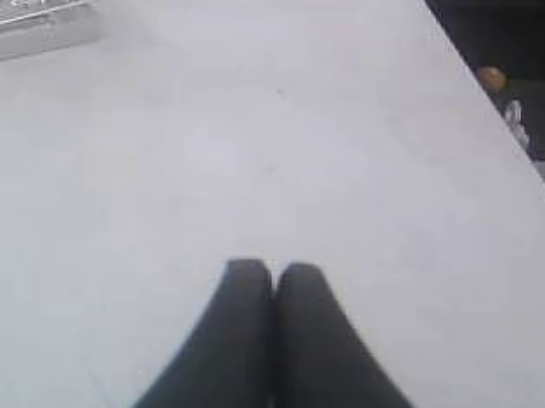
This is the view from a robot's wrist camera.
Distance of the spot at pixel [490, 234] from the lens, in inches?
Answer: about 16.2 in
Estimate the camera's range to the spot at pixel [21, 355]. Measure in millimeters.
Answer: about 315 mm
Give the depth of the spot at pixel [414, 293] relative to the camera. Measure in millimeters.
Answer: about 373 mm
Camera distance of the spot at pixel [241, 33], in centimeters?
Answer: about 51.8 cm
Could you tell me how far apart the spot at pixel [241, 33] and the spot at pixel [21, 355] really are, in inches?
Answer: about 10.5 in
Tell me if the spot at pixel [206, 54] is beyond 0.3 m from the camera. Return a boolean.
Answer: true
